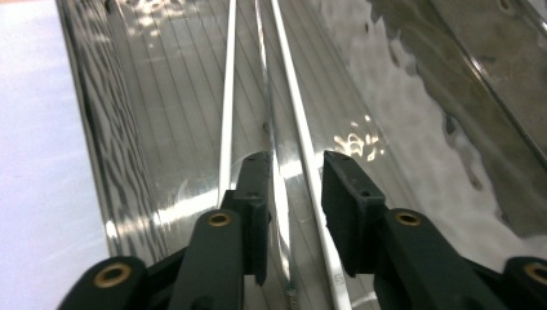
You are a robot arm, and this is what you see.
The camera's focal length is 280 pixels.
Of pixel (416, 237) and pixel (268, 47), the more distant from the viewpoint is pixel (268, 47).
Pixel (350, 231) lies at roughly 7.8cm from the camera.
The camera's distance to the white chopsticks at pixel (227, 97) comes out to 17.7cm.
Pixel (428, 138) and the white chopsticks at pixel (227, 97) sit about 12.0cm from each other.
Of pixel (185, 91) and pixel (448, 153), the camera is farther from pixel (185, 91).
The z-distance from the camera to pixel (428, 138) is 15.5cm.
